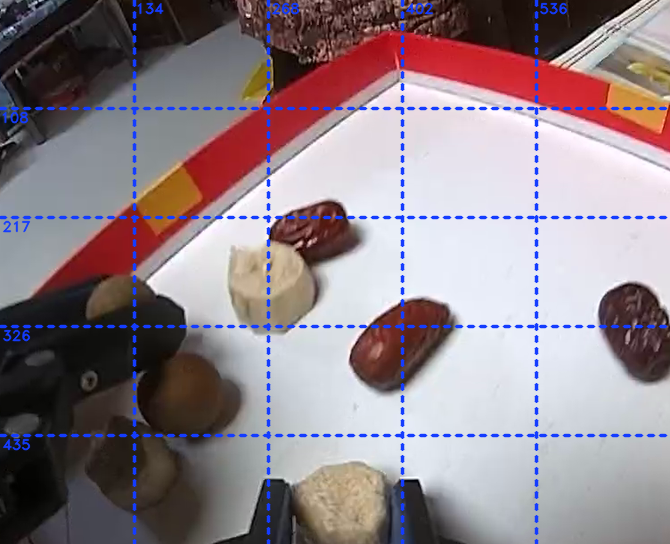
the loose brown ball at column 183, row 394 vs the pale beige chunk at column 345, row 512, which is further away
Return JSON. {"value": "loose brown ball"}
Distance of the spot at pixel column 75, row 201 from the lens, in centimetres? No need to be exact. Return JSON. {"value_cm": 219}
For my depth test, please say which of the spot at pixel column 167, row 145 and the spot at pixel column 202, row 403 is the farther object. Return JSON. {"value": "spot at pixel column 167, row 145"}
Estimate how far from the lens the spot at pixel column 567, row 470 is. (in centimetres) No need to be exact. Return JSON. {"value_cm": 12}
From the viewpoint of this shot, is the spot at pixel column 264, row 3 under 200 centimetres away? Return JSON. {"value": true}
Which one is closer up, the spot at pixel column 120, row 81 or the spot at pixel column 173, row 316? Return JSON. {"value": "spot at pixel column 173, row 316"}
